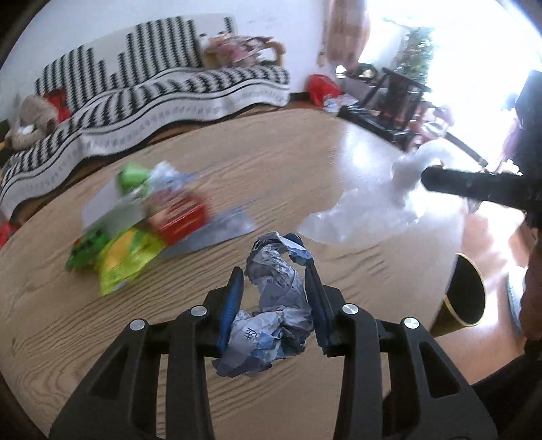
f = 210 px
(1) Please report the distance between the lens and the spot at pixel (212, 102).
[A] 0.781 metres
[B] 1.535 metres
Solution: A
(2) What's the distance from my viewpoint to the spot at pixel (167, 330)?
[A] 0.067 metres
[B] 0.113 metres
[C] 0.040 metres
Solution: A
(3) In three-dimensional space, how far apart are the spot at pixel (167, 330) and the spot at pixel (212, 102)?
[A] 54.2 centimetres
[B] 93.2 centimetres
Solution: B
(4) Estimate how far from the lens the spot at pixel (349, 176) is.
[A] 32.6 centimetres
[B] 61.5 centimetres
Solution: A
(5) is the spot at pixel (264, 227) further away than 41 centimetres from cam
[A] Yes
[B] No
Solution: B
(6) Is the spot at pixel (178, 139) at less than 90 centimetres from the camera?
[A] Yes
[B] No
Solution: A
